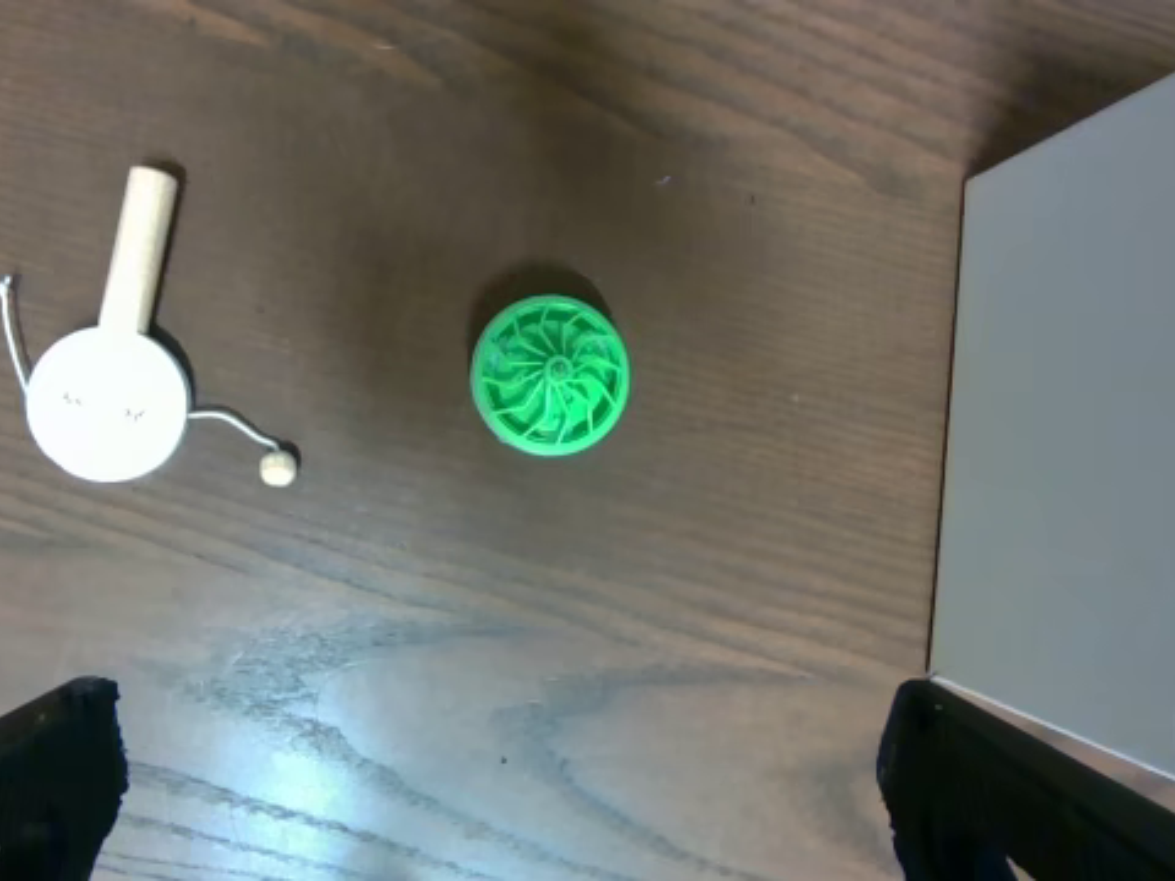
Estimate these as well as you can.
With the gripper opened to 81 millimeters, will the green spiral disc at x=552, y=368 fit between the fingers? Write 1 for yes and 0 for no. 1
